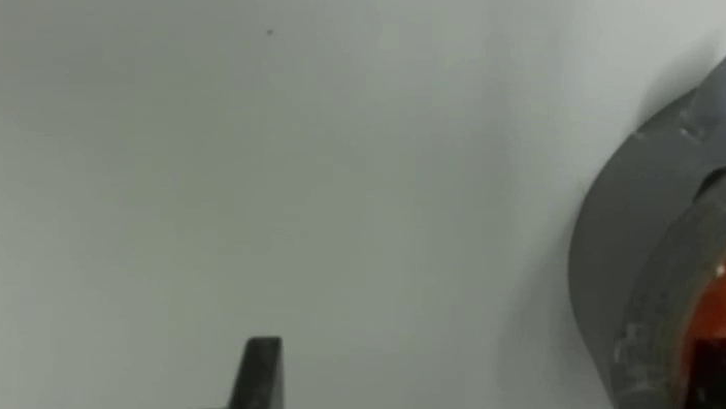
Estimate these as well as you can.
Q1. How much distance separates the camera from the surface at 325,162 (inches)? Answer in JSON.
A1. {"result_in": 7.8}

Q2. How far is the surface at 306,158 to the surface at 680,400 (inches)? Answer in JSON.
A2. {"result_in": 4.1}

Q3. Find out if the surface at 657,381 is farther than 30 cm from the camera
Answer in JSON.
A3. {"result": false}

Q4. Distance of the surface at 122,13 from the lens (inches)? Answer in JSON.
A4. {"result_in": 7.4}

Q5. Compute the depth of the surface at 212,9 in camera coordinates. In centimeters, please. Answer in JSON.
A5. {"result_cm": 18.7}

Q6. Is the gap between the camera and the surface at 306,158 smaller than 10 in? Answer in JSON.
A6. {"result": true}

